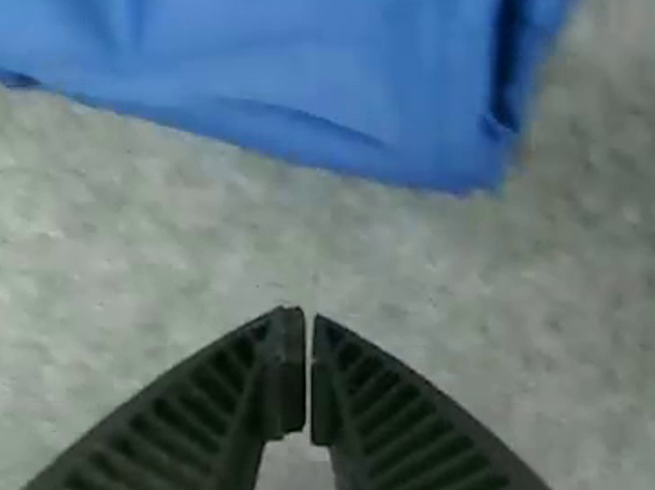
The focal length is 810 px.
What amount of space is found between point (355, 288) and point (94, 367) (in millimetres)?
75

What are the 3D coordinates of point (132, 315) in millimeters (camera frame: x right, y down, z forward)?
(-54, 19, 229)

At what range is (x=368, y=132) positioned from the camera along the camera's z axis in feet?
0.622

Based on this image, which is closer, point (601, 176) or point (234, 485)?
point (234, 485)

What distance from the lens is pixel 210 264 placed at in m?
0.228

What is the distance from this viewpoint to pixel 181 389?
0.113 metres

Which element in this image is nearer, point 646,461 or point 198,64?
point 198,64

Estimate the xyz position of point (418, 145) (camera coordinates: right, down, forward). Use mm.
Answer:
(22, -24, 192)

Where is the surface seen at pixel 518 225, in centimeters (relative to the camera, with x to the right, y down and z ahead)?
(5.5, -0.6, 23.1)

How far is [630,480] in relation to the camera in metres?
0.245

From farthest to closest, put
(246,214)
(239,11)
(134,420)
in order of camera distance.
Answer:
(246,214), (239,11), (134,420)

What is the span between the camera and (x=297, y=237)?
0.228m

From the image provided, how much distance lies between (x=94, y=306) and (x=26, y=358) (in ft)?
0.077

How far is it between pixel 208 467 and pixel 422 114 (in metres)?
0.112

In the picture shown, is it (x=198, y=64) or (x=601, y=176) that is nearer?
(x=198, y=64)

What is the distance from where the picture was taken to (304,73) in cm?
18.5

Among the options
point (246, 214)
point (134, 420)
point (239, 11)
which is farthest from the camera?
point (246, 214)

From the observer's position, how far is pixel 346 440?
107 millimetres

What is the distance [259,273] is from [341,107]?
6.2 centimetres

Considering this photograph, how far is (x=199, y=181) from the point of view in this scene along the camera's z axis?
0.224 metres

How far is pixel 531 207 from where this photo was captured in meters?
0.230

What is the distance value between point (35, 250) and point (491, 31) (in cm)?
13.3

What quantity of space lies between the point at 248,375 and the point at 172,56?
95 mm
